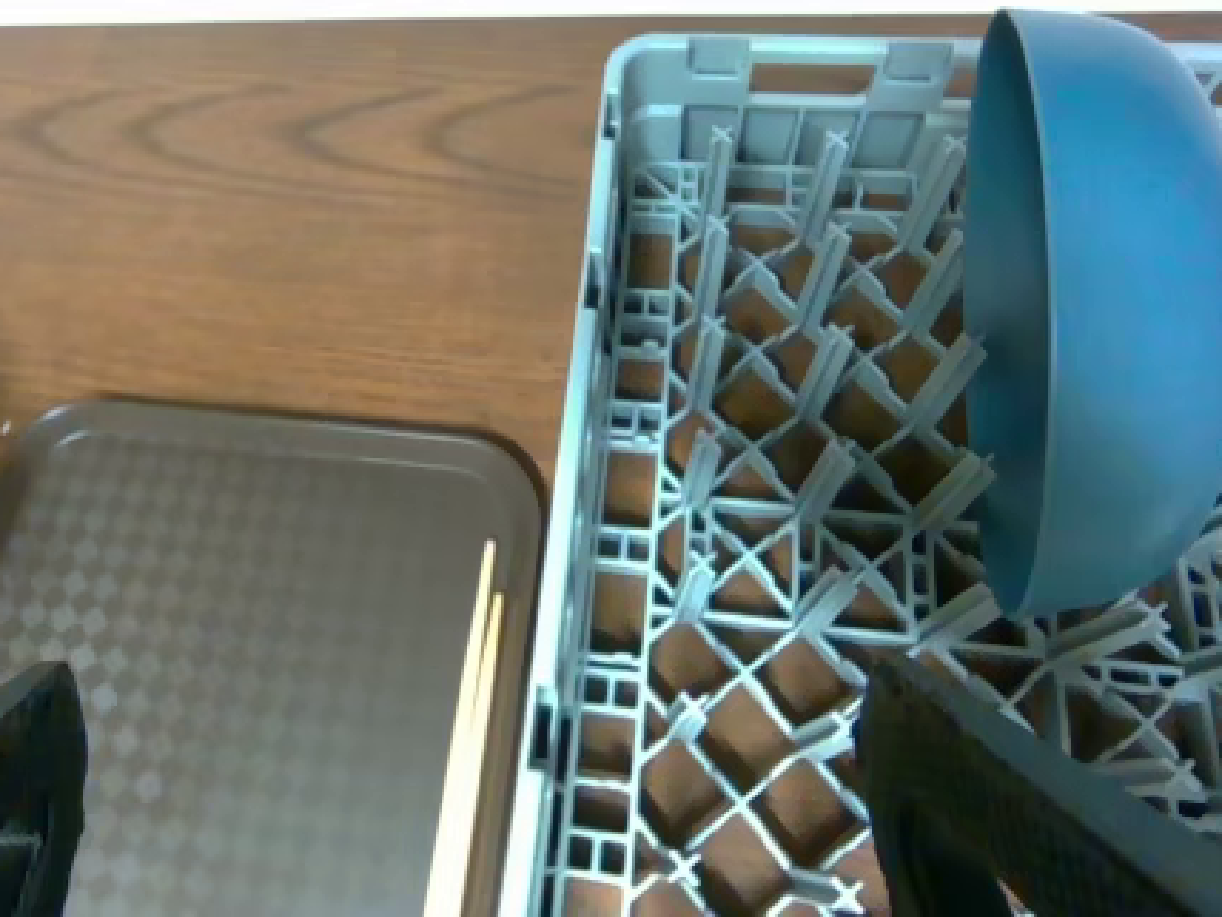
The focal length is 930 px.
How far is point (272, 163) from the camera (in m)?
0.592
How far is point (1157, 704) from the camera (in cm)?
37.8
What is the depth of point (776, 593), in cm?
41.9
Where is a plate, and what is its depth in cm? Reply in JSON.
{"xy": [1100, 294], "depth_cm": 22.2}
